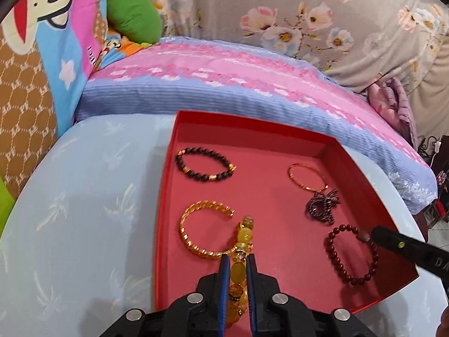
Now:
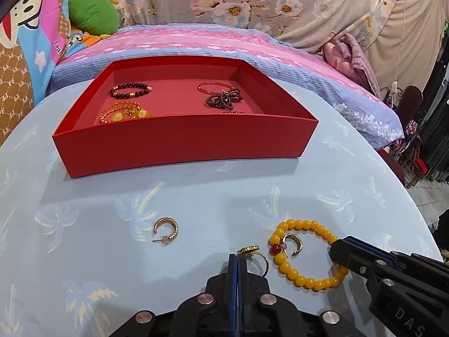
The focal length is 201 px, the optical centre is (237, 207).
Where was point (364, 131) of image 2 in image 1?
[409, 200]
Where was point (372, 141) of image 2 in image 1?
[413, 208]
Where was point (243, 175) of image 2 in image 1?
hidden
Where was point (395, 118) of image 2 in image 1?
[433, 179]
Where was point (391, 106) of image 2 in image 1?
[424, 155]
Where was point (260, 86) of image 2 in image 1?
[358, 190]
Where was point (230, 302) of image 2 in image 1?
on the gripper
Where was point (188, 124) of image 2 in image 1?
hidden
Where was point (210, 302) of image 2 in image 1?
on the gripper
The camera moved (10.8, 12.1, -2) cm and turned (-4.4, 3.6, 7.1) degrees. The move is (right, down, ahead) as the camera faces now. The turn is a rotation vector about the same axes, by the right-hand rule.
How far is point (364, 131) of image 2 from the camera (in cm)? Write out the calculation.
In image 1: (409, 200)
Lens distortion: too large to triangulate
Estimated depth ≈ 54.0 cm
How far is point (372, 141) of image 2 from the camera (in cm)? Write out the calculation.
In image 1: (413, 208)
Lens distortion: too large to triangulate
Estimated depth ≈ 56.0 cm
